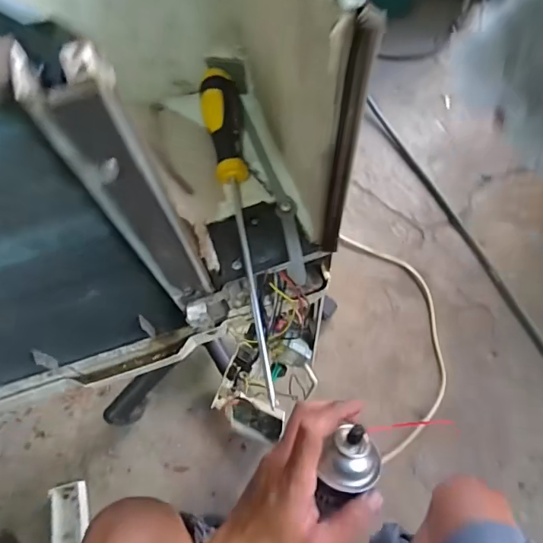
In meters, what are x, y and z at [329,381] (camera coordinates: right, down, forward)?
(0.128, 0.241, 0.903)

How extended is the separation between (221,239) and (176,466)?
67.0 cm

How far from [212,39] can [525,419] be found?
879 mm

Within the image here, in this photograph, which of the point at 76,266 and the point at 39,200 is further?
the point at 76,266

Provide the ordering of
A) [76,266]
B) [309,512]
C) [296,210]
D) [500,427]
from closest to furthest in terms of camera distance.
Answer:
[76,266], [309,512], [296,210], [500,427]

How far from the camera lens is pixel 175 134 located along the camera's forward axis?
442 mm

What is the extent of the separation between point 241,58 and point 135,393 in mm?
680

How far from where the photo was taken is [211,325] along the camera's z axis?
0.43 m

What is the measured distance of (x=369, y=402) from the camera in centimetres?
89.2

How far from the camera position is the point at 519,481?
801 mm

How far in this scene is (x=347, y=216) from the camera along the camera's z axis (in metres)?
1.08

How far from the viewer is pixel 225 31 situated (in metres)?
0.40

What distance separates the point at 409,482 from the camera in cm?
82.8

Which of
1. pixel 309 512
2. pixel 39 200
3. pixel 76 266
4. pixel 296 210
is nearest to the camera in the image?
pixel 39 200

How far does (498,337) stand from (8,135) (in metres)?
0.96

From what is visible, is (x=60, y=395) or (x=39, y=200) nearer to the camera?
(x=39, y=200)

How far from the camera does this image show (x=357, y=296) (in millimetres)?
978

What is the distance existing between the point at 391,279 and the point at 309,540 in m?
0.75

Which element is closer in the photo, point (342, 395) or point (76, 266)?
point (76, 266)

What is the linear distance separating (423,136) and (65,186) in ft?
3.64

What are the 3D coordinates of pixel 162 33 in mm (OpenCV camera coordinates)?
(-92, -202, 386)

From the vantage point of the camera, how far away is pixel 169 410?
3.001ft

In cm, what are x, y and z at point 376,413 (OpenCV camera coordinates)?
(22.6, 30.5, 88.3)
